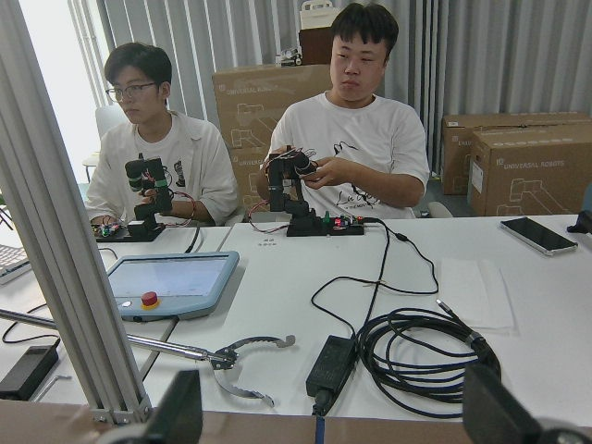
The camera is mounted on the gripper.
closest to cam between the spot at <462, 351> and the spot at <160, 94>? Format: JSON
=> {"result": "spot at <462, 351>"}
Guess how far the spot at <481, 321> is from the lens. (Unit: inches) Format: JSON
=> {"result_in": 28.8}
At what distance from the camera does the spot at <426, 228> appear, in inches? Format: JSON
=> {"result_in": 41.4}
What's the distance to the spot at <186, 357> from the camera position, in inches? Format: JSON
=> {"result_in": 27.5}
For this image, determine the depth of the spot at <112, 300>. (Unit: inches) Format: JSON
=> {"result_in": 18.1}
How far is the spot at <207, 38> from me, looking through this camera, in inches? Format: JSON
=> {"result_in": 115.2}
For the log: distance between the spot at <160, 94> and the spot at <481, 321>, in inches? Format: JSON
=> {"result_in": 44.6}
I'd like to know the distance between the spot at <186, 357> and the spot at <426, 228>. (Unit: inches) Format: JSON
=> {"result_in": 25.3}
